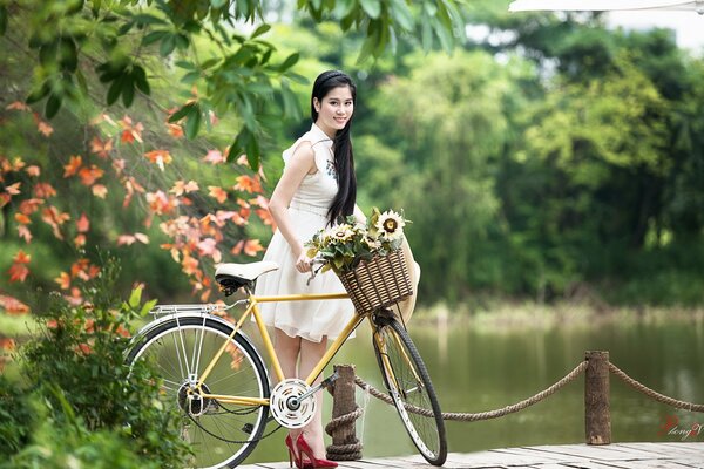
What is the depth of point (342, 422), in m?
10.31
